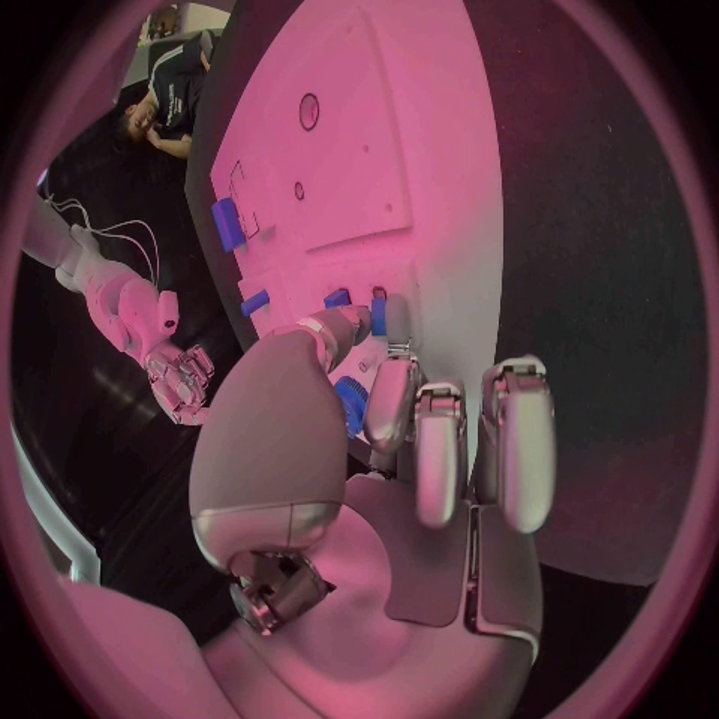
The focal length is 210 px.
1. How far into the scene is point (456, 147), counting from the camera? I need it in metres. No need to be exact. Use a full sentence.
Point (456, 147) lies at roughly 0.07 m from the camera.
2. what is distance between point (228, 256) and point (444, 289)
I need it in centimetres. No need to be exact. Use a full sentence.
Point (444, 289) lies at a distance from point (228, 256) of about 43 cm.
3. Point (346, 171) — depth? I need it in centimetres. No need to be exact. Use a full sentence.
Point (346, 171) has a depth from the camera of 11 cm.
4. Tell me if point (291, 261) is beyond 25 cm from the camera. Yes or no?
no
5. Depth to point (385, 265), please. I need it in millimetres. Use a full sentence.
The distance from the camera to point (385, 265) is 129 mm.
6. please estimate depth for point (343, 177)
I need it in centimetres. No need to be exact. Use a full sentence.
The estimated depth of point (343, 177) from the camera is 11 cm.
